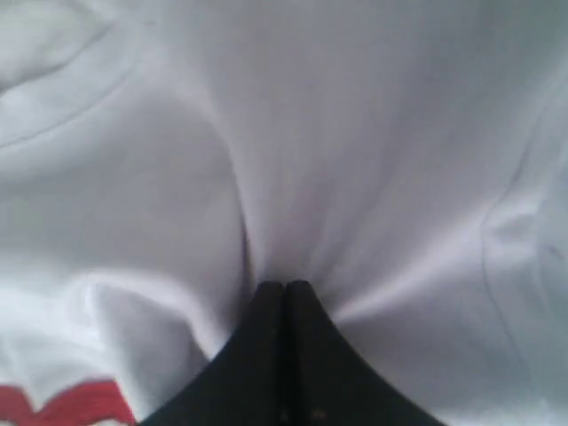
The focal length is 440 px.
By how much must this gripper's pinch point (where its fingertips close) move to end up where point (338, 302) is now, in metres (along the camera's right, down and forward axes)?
(0.014, -0.004, 0.001)

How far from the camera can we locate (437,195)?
0.119 m

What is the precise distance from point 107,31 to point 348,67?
69 millimetres

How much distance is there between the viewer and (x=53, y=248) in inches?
4.96

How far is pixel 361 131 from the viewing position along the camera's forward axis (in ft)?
0.393

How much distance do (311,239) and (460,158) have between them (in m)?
0.046

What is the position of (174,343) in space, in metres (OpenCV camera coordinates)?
(-0.031, 0.043, 0.128)

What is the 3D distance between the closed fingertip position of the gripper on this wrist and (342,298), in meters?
0.016

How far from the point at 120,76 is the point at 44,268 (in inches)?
2.31

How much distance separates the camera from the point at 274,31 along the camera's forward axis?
12.1cm

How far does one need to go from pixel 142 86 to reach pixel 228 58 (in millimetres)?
26

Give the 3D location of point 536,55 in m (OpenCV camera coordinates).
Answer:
(0.065, -0.036, 0.113)

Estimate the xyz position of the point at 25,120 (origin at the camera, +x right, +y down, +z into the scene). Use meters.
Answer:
(-0.074, -0.021, 0.126)

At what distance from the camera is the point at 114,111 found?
126 millimetres

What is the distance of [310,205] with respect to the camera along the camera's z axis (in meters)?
0.121

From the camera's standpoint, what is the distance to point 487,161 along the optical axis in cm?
11.7

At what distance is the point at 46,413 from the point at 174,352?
0.147 ft

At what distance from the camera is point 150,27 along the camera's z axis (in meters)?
0.125

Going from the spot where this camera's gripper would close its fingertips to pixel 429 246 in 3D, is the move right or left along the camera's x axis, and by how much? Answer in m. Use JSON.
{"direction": "right", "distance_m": 0.038}

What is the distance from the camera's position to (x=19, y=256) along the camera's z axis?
0.126m

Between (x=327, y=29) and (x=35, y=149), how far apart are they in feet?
0.293

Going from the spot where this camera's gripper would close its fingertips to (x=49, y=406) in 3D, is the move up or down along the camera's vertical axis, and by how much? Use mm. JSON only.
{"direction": "down", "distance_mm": 30}
